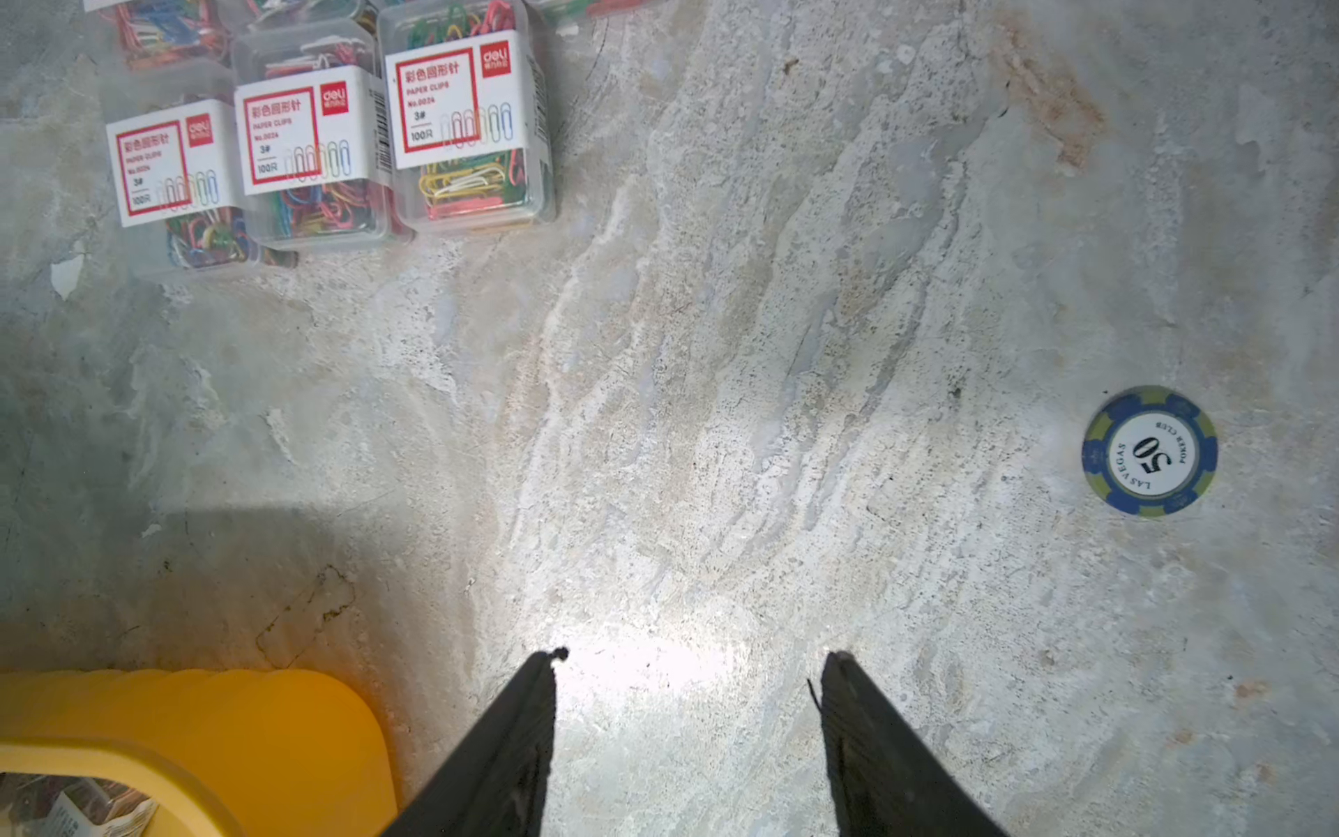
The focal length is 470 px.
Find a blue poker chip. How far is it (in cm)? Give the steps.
Position in the image: (1151, 443)
Edge pixels: (1091, 423), (1210, 482)
Span in the image = sqrt((1210 - 1091)^2 + (482 - 423)^2) = 133 px
True span ≈ 4.3 cm
Depth = focal length * true span / span in the image = 470 * 4.3 / 133 = 15.2 cm
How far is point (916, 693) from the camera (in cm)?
17.7
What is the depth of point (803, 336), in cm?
17.3
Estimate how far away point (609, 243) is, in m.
0.18
